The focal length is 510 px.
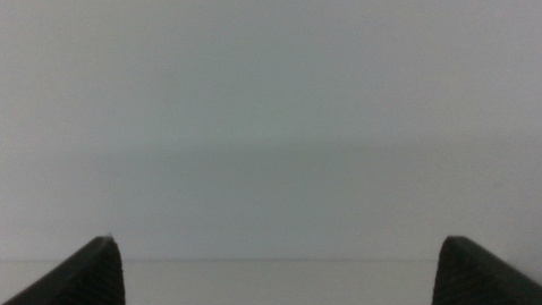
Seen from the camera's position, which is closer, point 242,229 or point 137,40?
point 137,40

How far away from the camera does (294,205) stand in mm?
679

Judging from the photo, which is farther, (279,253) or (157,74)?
(279,253)

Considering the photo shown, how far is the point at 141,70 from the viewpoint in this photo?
612 mm

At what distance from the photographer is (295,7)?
57.2 cm

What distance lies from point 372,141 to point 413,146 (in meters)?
0.049

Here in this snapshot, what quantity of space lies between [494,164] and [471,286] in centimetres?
57.9

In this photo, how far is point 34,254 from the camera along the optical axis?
73.9 cm

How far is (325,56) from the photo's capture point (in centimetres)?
59.2

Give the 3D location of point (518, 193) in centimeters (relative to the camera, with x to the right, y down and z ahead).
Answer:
(30.3, 5.0, 64.9)

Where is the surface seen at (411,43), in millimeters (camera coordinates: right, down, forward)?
(157, -122, 582)

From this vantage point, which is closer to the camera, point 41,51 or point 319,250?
point 41,51

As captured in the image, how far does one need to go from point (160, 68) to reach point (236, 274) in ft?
0.970

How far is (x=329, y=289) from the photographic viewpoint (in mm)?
663

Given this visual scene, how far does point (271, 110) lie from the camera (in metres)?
0.624

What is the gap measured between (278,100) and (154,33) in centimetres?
16.6

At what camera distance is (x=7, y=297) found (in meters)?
0.679

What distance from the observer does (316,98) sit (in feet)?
2.014

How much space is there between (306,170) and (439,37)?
22.0cm

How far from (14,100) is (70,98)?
7.6 cm

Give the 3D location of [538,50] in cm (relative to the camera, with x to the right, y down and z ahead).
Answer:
(29.1, -11.2, 57.6)
